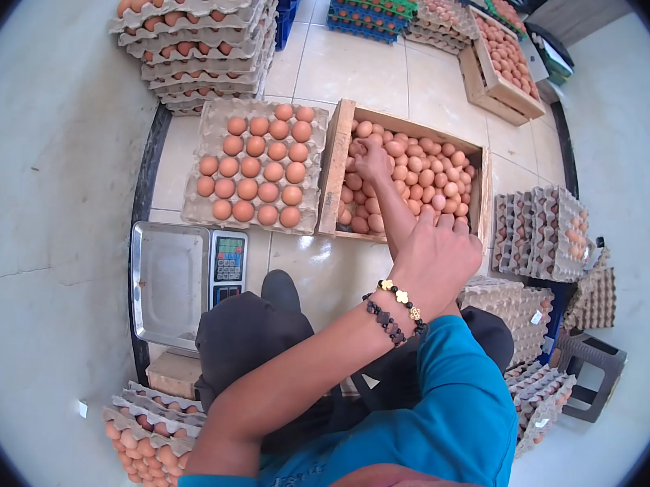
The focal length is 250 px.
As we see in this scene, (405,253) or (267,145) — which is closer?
(405,253)

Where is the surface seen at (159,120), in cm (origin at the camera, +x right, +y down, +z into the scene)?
(-50.0, -36.8, 56.5)

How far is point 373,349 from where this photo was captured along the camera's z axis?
0.659ft

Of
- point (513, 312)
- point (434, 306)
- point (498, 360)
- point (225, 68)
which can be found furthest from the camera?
point (513, 312)

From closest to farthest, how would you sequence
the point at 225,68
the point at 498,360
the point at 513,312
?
the point at 498,360, the point at 225,68, the point at 513,312

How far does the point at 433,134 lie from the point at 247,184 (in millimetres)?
556

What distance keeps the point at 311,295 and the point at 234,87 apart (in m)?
0.605

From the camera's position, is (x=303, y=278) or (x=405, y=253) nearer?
(x=405, y=253)

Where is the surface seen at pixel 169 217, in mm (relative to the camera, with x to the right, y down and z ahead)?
(-474, -77, 655)

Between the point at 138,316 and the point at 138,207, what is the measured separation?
12.05 inches

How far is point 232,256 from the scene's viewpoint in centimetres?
62.8

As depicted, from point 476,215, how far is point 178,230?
0.873 metres

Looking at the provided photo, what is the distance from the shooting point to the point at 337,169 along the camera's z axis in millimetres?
572

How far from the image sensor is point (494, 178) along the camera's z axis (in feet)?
2.729

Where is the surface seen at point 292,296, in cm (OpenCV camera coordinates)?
(-8.7, 14.3, 66.0)

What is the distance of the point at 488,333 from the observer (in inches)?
14.13

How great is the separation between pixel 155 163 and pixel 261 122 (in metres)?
0.394

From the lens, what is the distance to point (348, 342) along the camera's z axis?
198mm

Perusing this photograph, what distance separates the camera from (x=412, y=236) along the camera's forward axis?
0.757 feet

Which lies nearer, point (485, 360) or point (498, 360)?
point (485, 360)

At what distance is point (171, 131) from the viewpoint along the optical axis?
62.1 centimetres

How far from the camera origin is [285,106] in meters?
0.507

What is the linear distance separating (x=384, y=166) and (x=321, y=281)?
0.365 m
